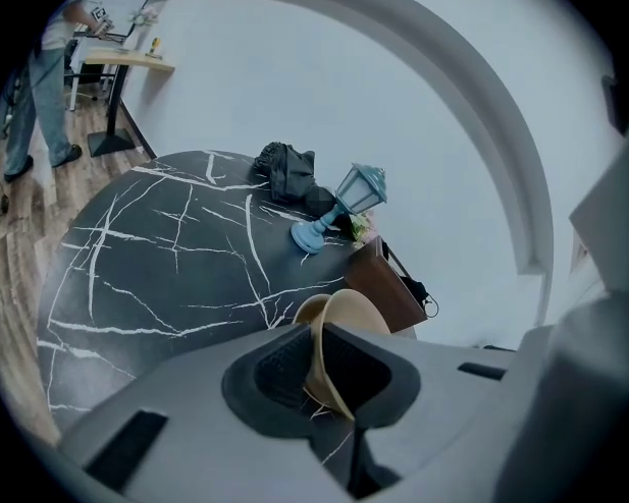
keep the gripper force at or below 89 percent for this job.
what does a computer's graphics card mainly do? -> it does the calculations needed to draw images and video on the screen.
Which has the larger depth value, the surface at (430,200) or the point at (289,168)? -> the surface at (430,200)
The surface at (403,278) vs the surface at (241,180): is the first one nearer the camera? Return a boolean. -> false
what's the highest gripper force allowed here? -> the gripper force can go up to 89 percent.
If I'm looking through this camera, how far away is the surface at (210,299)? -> 0.131 m
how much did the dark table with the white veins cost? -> can't tell from the photo
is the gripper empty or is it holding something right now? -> it's holding a tan, cup-like container between its jaws.
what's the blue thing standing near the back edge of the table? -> a small lantern
